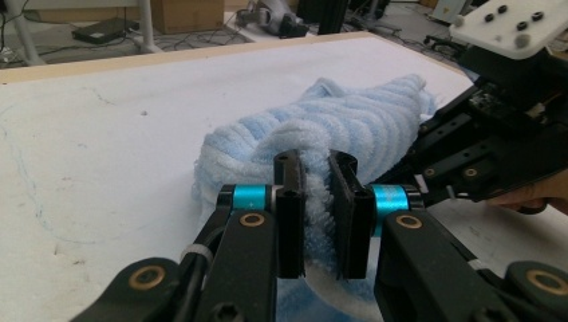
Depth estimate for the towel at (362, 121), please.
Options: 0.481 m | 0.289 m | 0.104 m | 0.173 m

0.173 m

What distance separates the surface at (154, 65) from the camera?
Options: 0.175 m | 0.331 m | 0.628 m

0.331 m

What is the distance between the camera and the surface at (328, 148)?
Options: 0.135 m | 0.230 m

0.135 m

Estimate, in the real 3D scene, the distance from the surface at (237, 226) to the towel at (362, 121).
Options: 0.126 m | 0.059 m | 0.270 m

0.126 m

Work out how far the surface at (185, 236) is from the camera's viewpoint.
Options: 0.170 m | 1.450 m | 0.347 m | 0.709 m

0.170 m

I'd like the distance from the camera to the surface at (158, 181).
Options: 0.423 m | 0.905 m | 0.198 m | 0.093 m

0.198 m

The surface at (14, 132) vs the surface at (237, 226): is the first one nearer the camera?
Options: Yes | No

No

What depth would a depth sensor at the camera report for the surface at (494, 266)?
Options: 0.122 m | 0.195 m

0.195 m

